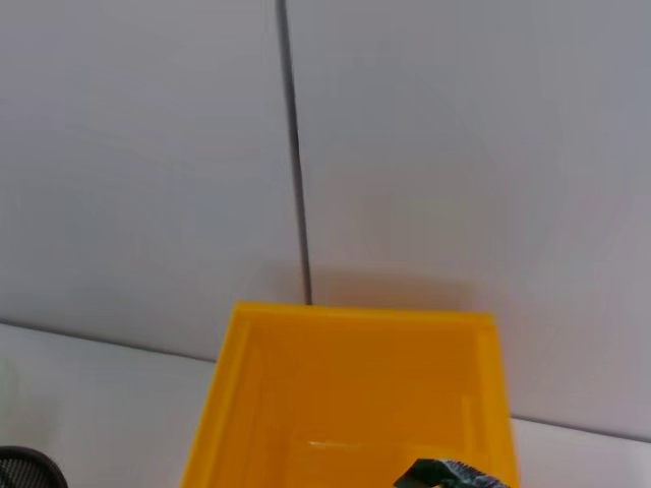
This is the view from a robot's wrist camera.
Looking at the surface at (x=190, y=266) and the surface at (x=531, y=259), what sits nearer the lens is the surface at (x=531, y=259).
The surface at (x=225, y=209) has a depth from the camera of 36.7 cm.
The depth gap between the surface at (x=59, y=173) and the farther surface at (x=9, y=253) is 6.5 cm.
